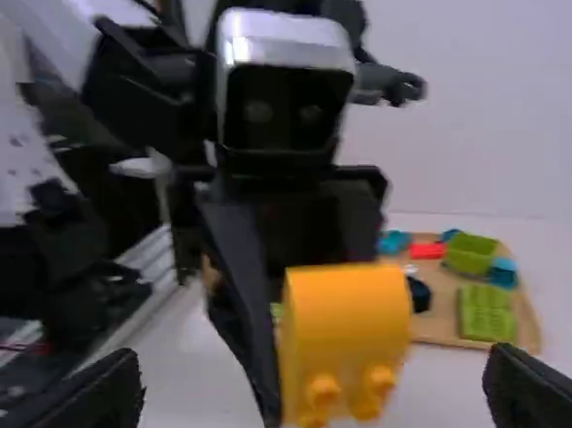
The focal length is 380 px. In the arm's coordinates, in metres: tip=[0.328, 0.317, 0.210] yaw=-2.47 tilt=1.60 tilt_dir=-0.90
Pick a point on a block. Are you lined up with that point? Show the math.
Block: pixel (347, 326)
Where the gripper would land if lowered straight down: (314, 367)
Error right in the picture ~ 0.008 m
Error up in the picture ~ 0.004 m
Picture right, in the arm's axes = (cos(yaw), sin(yaw)) = (cos(-2.47), sin(-2.47)) = (-0.783, -0.622)
Picture up, in the arm's axes = (-sin(yaw), cos(yaw)) = (0.622, -0.783)
Move = error right * picture right + error up * picture up = 0.008 * (-0.783, -0.622) + 0.004 * (0.622, -0.783) = (-0.004, -0.008) m
Target = tip + move = (0.328, 0.317) + (-0.004, -0.008) = (0.324, 0.309) m
Length of the move = sqrt((-0.004)**2 + (-0.008)**2) = 0.009 m
Lined up (within 0.02 m)? 0.009 < 0.02, so yes
